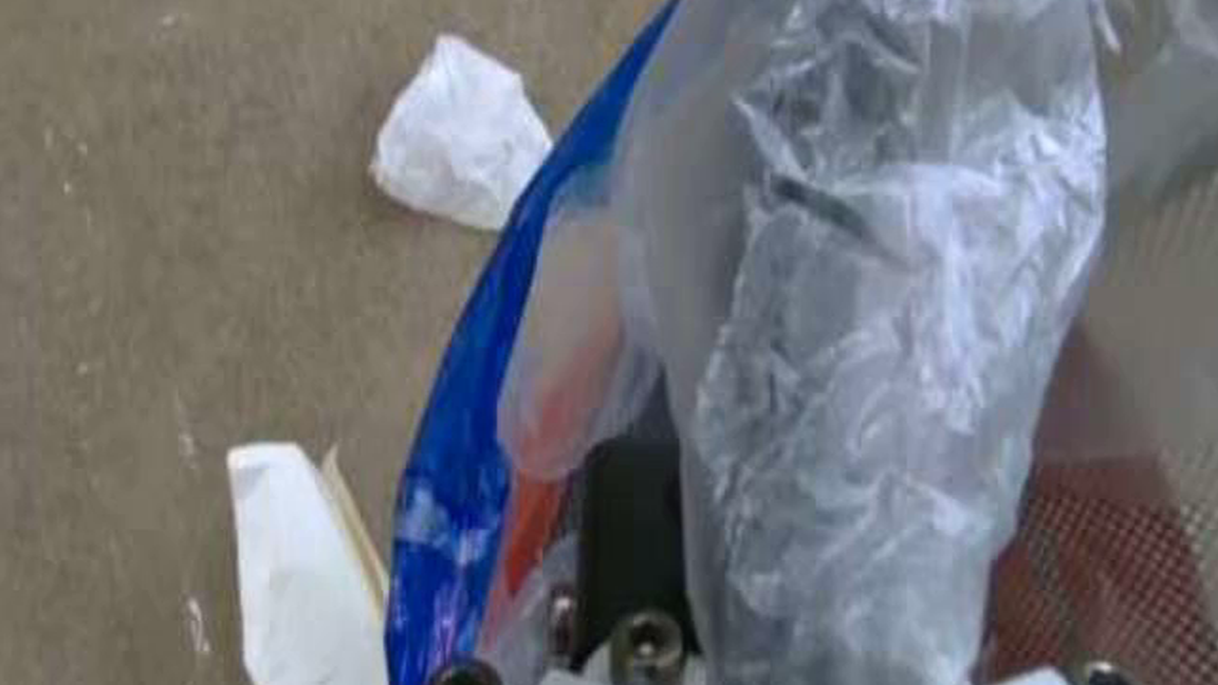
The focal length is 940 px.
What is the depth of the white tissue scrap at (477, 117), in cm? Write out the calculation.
True size ~ 8.9 cm
Edges: (421, 209), (508, 68)
Apparent size = sqrt((508 - 421)**2 + (209 - 68)**2) = 166 px
Distance from the camera = focal length * true size / apparent size = 940 * 8.9 / 166 = 50.4 cm
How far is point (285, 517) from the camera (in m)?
0.377
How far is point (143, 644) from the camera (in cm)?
40.1
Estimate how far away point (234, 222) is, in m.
0.477
